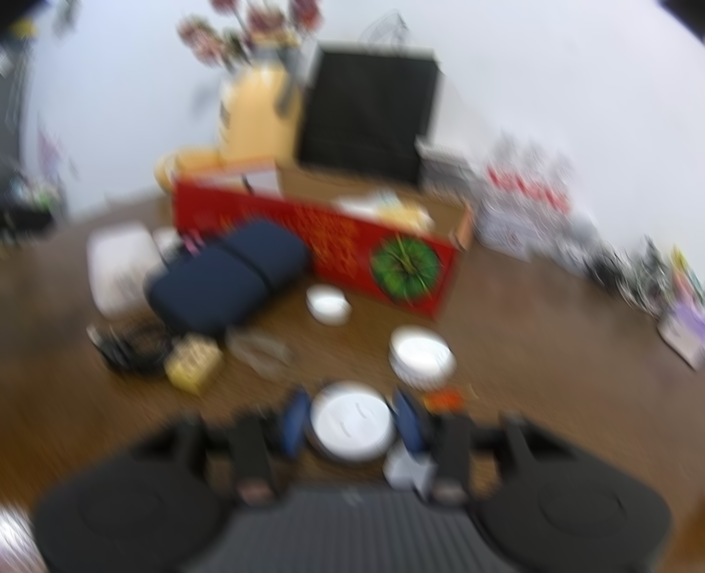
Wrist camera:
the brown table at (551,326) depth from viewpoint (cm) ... 32.2
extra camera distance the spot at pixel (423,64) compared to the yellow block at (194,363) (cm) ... 28.1
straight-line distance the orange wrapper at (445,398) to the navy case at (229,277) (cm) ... 16.4
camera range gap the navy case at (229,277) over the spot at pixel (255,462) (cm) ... 15.1
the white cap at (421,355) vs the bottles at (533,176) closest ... white cap
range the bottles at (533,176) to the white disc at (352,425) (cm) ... 62.6
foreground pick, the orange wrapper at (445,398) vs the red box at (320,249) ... orange wrapper
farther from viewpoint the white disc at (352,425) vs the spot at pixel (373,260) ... spot at pixel (373,260)
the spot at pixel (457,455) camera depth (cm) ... 7.0
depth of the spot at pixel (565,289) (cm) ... 44.4
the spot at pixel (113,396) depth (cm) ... 15.0
